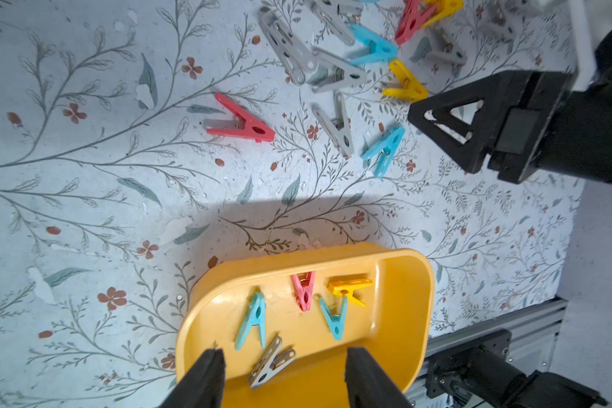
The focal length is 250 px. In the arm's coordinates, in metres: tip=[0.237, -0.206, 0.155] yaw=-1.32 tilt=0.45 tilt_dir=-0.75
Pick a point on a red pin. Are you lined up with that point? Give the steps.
Red pin: pixel (241, 123)
Spot straight below the gripper: (244, 270)
Offset right in the picture ≈ 0.016 m
Offset up in the picture ≈ 0.099 m
Picture right, in the arm's axes = (cos(yaw), sin(yaw)) = (cos(-1.32), sin(-1.32)) = (0.248, -0.969)
Picture up, in the arm's axes = (-sin(yaw), cos(yaw)) = (0.969, 0.248)
Move = offset right × picture right + offset up × picture up = 0.016 × (0.248, -0.969) + 0.099 × (0.969, 0.248) = (0.100, 0.009) m
Goal = tip + move = (0.237, -0.206) + (0.100, 0.009) = (0.337, -0.197) m
Length of the move = √(0.100² + 0.009²) = 0.100 m
Lined up (within 0.02 m)? 0.100 ≥ 0.02, so no
